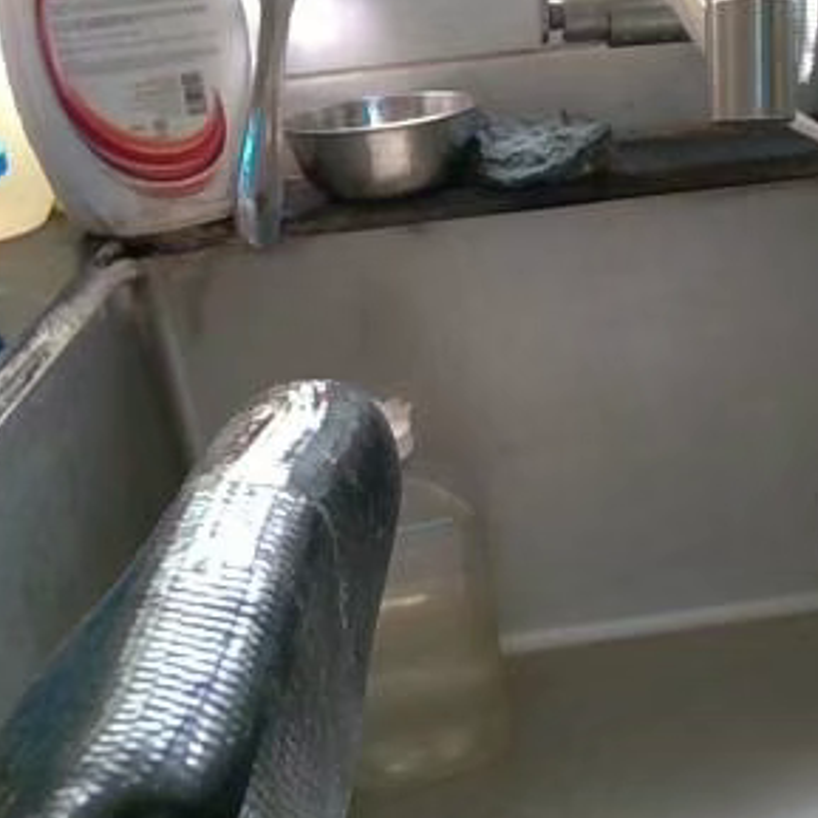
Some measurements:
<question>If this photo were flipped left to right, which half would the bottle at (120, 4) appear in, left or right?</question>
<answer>right</answer>
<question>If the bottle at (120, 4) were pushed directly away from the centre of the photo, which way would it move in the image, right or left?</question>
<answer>left</answer>
